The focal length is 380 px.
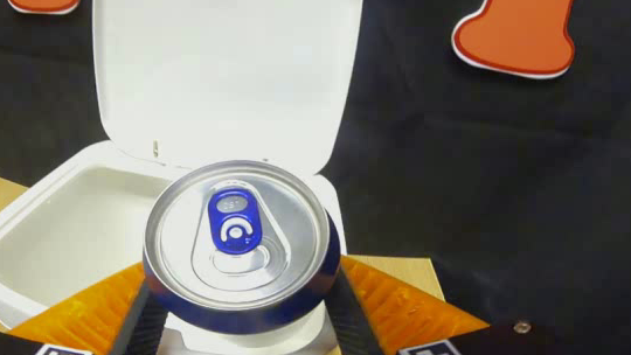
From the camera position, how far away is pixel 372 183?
460mm

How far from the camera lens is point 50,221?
202 millimetres

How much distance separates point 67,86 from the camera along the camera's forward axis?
1.233 feet

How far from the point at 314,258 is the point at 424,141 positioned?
0.330 meters

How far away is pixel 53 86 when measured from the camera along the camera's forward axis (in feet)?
1.236

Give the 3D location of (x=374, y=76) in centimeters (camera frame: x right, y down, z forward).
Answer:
(6.1, -11.0, 35.6)

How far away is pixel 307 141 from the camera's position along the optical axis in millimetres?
270

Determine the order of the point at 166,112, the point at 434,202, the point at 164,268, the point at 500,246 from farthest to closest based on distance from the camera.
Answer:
1. the point at 500,246
2. the point at 434,202
3. the point at 166,112
4. the point at 164,268

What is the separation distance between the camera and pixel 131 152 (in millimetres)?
277

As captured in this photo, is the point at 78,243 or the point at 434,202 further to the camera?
the point at 434,202

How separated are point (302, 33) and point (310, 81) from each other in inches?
1.47

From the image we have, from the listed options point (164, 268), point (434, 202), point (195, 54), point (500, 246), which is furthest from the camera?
point (500, 246)

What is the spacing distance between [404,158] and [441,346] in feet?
1.182

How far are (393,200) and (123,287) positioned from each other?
1.303ft

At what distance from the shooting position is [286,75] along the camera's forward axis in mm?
242

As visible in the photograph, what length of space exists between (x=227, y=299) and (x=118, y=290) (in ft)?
0.148

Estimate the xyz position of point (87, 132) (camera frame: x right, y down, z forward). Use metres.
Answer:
(-0.301, -0.057, 0.428)

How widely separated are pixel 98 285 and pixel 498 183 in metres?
0.464

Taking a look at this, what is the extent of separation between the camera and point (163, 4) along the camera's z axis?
209 mm

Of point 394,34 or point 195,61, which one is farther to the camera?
point 394,34

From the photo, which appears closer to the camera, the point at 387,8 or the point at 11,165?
the point at 387,8

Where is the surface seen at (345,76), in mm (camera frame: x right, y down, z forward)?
(21, -75, 242)

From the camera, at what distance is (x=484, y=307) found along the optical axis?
1.902 ft
